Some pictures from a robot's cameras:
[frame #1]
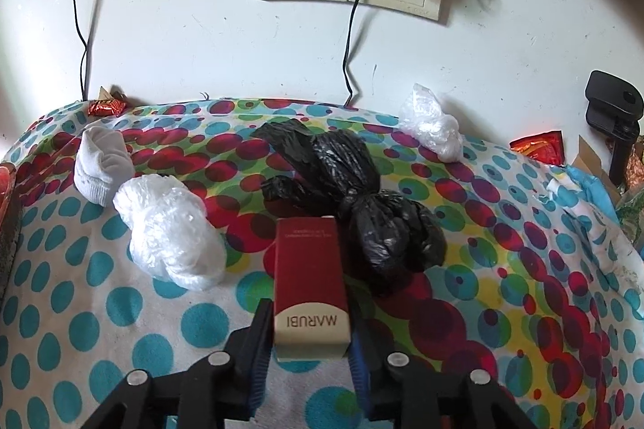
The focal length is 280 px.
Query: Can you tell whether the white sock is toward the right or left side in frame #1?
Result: left
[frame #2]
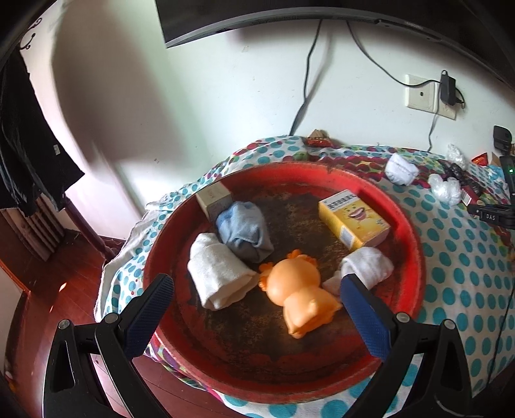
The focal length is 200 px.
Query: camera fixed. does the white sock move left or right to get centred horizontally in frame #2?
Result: left
